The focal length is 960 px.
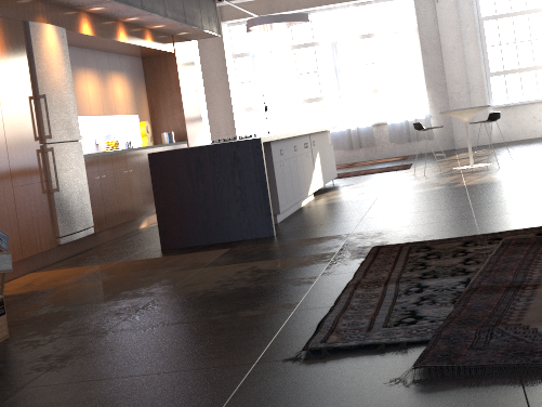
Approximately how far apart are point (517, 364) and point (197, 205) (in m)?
6.10

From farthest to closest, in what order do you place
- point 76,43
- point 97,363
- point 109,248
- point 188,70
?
point 188,70, point 76,43, point 109,248, point 97,363

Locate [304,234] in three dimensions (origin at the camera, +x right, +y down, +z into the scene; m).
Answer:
(0.32, 0.29, 9.06)

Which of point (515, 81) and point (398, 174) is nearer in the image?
point (398, 174)

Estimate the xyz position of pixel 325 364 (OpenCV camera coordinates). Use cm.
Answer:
(23, 67, 407)

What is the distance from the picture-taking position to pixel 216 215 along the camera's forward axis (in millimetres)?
9376

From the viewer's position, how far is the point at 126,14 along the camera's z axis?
1200cm

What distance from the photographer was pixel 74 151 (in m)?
10.3

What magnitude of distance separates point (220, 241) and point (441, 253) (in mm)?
3360

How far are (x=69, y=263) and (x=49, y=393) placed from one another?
17.4 ft

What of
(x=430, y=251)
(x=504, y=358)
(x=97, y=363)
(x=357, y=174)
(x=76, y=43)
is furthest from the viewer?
(x=357, y=174)

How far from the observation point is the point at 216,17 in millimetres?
15879

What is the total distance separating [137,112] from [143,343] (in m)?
9.80

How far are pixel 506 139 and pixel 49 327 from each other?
58.5ft

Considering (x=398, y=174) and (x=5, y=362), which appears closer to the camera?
(x=5, y=362)

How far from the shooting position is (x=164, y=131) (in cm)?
1508

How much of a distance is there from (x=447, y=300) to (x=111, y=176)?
23.8ft

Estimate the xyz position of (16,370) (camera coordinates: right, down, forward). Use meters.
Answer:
(-1.26, 0.82, 4.88)

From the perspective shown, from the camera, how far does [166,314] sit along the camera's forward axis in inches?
230

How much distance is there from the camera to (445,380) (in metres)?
3.56

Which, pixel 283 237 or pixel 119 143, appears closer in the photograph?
pixel 283 237

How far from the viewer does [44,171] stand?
9.68m

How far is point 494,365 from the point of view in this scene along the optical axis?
3.57m
